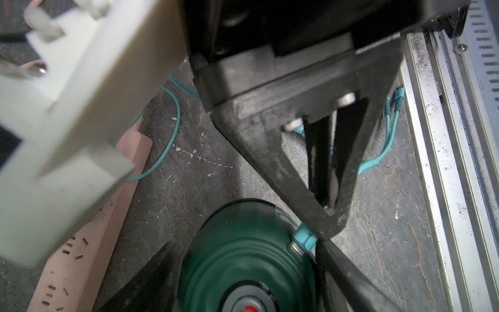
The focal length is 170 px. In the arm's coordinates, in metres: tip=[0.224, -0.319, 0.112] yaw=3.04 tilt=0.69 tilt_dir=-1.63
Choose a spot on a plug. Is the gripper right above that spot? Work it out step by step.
Plug: at (303, 239)
Going straight down, the gripper lands at: (248, 247)
Error right in the picture ≈ 0.026 m
Error up in the picture ≈ 0.008 m
Picture right, in the arm's axes = (cos(yaw), sin(yaw)) = (cos(3.04), sin(3.04)) = (-0.995, 0.101)
Picture up, in the arm's axes = (-sin(yaw), cos(yaw)) = (-0.101, -0.995)
Move = error right × picture right + error up × picture up = 0.026 × (-0.995, 0.101) + 0.008 × (-0.101, -0.995) = (-0.027, -0.005) m
Target = tip + move = (0.224, -0.319) + (-0.027, -0.005) = (0.197, -0.324) m
Distance to move = √((-0.027)² + (-0.005)²) = 0.027 m
Lined up (within 0.02 m)? 0.027 ≥ 0.02, so no
